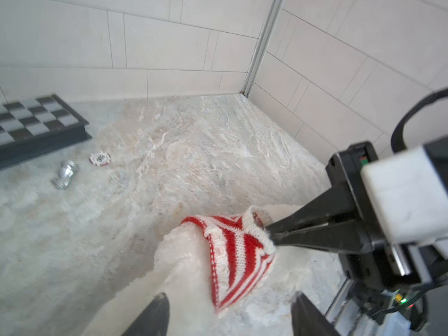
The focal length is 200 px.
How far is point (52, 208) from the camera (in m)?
0.340
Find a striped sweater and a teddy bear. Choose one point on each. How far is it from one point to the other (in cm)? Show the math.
Striped sweater: pixel (238, 255), depth ≈ 15.7 cm
Teddy bear: pixel (182, 276), depth ≈ 15.0 cm
Difference in the image plane ≈ 4.4 cm
Depth difference = 15.7 - 15.0 = 0.7 cm
Total distance = √(difference in the image plane² + depth difference²) = √(4.4² + 0.7²) = 4.5 cm
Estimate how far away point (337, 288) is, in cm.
41.3
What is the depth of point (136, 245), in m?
0.344
